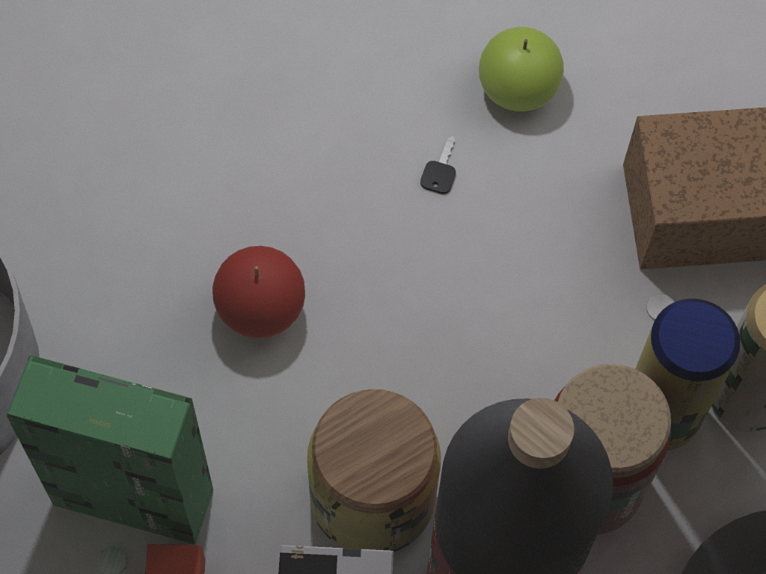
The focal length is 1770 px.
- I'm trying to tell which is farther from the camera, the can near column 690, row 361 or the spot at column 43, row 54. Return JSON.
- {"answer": "spot at column 43, row 54"}
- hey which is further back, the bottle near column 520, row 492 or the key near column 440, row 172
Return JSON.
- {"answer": "key"}
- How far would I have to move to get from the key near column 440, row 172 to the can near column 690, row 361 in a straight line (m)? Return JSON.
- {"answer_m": 0.271}
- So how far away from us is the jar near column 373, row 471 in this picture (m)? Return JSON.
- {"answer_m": 1.046}
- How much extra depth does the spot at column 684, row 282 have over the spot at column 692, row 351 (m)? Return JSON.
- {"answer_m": 0.166}
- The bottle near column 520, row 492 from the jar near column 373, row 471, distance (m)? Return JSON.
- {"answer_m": 0.200}
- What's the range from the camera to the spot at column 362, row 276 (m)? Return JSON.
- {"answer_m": 1.206}
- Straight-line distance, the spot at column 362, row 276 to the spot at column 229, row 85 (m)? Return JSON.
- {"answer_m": 0.178}
